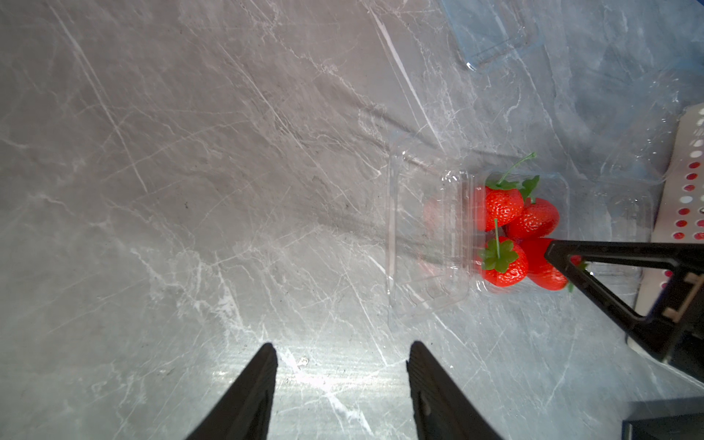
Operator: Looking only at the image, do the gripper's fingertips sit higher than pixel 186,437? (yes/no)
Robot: yes
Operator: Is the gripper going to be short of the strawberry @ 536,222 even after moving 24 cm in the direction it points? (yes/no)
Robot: no
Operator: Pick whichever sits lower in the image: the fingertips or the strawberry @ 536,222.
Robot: the fingertips
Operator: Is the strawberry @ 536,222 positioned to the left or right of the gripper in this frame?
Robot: right
